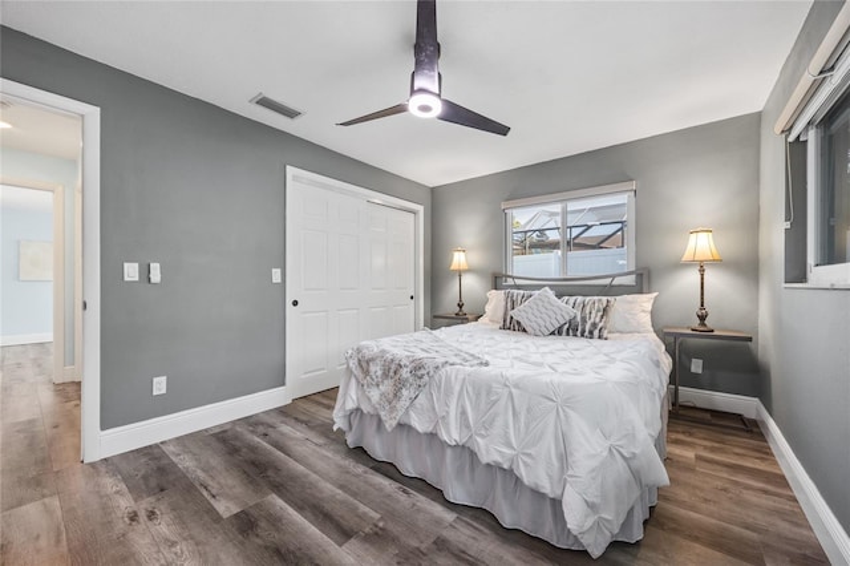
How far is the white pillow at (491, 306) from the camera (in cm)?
371.4
